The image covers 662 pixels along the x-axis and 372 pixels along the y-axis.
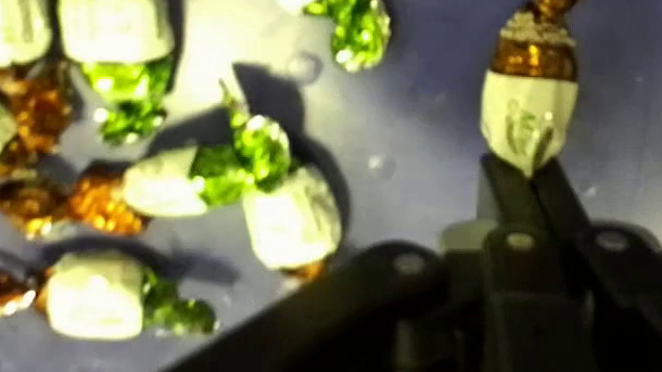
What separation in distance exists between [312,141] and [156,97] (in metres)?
0.037

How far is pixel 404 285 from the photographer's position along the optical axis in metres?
0.116

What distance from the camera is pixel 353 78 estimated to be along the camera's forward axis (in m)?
0.180

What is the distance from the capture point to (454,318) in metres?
0.123

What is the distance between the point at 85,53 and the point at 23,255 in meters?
0.065

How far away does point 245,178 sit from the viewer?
176 mm

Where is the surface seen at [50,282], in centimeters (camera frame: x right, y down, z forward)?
(-6.7, 2.3, 19.6)

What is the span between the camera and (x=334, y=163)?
0.189 meters

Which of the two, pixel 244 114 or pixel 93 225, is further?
pixel 93 225

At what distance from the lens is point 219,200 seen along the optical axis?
18.1cm

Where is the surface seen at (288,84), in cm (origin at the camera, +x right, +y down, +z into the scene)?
(-1.0, -2.4, 18.2)

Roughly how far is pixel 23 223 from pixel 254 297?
0.189 ft

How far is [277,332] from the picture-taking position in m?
0.106

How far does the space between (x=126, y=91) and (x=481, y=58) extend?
3.08 inches

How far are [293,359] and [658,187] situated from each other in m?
0.120

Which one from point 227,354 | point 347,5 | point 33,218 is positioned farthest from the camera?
point 33,218

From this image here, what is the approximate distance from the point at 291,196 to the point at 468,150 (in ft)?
0.140

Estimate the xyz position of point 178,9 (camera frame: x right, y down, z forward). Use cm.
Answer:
(-3.4, -4.0, 17.7)

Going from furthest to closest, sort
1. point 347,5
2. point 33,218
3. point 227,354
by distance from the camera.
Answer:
point 33,218 → point 347,5 → point 227,354

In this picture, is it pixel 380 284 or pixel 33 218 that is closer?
pixel 380 284

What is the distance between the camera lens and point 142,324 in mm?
202

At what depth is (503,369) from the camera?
9.1 centimetres

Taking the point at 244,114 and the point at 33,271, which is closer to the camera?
the point at 244,114
